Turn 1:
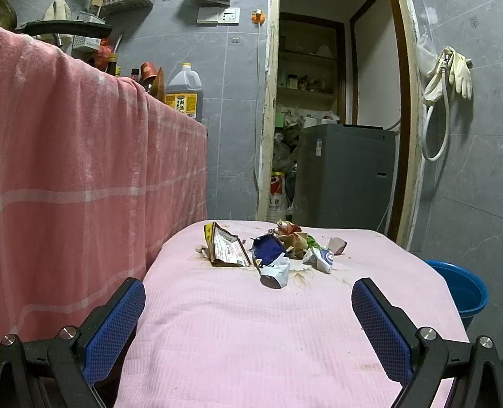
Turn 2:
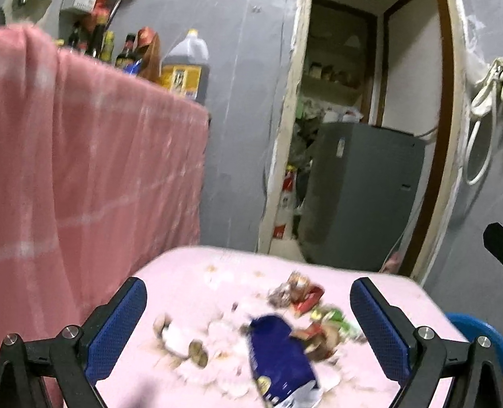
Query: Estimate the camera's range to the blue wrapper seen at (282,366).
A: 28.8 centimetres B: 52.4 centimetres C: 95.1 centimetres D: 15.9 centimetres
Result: D
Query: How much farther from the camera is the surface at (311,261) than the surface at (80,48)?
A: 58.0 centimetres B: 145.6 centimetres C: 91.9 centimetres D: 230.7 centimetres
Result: C
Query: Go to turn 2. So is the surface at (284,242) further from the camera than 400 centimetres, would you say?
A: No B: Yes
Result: A
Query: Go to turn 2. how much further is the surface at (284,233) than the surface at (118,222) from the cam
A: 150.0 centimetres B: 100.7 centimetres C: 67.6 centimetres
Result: A
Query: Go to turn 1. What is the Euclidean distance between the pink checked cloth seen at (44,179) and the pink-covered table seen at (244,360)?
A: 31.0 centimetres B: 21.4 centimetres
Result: B
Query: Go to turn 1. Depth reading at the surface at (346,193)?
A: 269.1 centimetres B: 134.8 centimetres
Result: B
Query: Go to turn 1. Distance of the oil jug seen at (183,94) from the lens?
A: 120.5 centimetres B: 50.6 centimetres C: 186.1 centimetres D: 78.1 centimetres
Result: D
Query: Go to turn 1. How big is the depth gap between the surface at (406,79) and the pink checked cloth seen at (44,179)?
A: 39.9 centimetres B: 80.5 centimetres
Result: B
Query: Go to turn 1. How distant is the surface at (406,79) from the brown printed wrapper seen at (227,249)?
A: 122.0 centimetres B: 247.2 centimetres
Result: A
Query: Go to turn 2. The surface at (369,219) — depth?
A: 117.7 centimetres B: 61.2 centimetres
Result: A
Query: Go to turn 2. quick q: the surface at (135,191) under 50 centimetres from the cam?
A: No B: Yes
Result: B
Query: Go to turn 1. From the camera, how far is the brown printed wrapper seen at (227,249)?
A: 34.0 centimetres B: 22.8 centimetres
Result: A
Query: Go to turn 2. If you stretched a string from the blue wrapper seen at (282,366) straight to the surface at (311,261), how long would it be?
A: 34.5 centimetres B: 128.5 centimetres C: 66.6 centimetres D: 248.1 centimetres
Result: B
